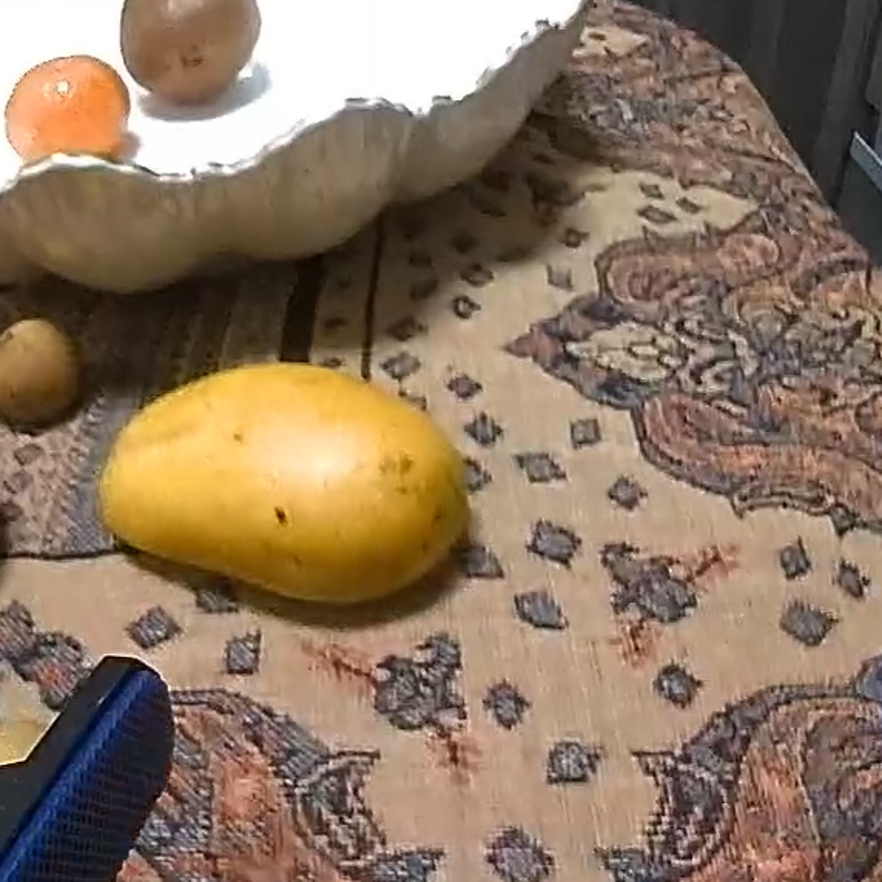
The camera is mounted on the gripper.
Prompt: For a loop over y counting up from 0 in top-left-origin pixel coordinates, which is reached first, the yellow oblong mango or the brown round fruit at (190, 26)?
[A] the yellow oblong mango
[B] the brown round fruit
Response: B

Prompt: A robot must reject the incorrect claim about distance to the camera. Which does it reject: the yellow oblong mango is nearer or the brown round fruit at (190, 26) is nearer?
[A] the yellow oblong mango is nearer
[B] the brown round fruit is nearer
Response: B

